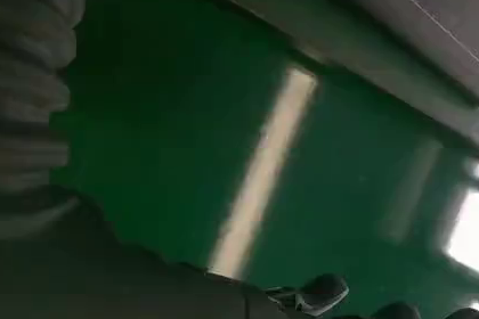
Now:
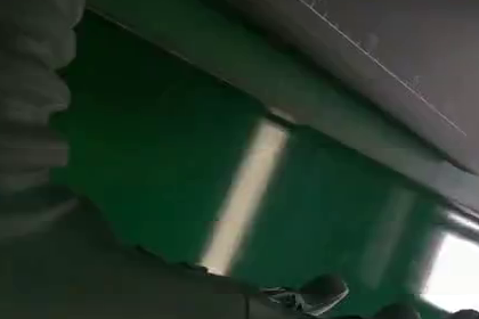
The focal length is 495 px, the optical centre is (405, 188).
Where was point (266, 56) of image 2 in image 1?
out of view
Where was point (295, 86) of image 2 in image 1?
[330, 25]
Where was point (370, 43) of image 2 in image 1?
out of view
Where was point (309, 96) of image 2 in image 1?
[344, 36]
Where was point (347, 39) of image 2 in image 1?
out of view
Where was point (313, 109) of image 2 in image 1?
[347, 50]
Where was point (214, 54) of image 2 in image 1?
out of view
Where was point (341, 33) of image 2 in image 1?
out of view
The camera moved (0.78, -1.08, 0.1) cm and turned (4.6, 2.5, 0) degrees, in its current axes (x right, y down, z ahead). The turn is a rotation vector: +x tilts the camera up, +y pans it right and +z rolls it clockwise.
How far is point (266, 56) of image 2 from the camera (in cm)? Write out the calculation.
Match in image 1: out of view, so can't triangulate
Depth by eye ≈ 24.7 cm
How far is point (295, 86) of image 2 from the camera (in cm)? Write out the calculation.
Match in image 1: (330, 25)
Lens distortion: small
Without the rotation = (330, 25) rotated by (-4.6, -2.5, 0) degrees = (310, 67)
Disparity in y = 67 − 86 = -19 px
Pixels from centre = 67 − 188 = -121 px
Depth = (focal length × move down − pixels from centre × move ahead) / disparity = (495 × (-1.08) − (-121) × 0.1) / (-19) = (-534.6 − (-12.1)) / (-19) = -522.5 / (-19) = 27.5 cm
